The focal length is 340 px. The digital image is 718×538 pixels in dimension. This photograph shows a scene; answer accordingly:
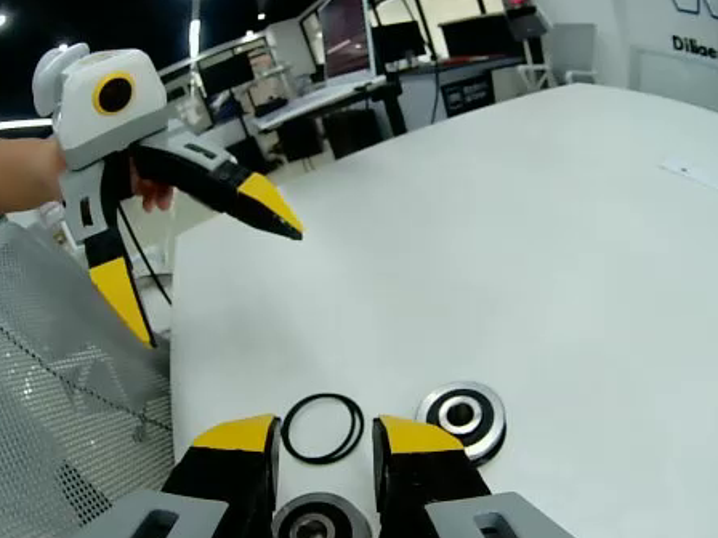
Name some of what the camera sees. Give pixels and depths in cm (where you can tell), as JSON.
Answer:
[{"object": "bare metal wheel", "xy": [318, 537], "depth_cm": 10.5}, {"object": "loose black rubber ring", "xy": [322, 429]}]

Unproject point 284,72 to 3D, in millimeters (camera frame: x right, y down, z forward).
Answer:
(-831, -2287, 3401)

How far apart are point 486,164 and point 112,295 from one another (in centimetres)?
41.7

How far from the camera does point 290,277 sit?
30.2cm

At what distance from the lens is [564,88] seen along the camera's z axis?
698mm

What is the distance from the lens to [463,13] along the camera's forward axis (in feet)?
8.226

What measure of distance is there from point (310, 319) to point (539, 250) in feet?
0.616

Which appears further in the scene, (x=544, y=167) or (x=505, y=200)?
(x=544, y=167)

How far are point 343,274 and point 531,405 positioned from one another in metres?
0.185

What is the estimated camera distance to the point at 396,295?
24.9 centimetres

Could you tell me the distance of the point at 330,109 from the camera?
66.4 centimetres

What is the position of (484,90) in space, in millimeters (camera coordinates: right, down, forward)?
(794, -1067, 1758)

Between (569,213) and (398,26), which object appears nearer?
(569,213)

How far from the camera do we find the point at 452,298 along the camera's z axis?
23.0cm

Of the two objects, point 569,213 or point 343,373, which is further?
point 569,213

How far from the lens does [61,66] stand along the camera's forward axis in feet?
0.398

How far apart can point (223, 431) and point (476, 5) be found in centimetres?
357.4

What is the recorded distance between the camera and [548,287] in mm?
211
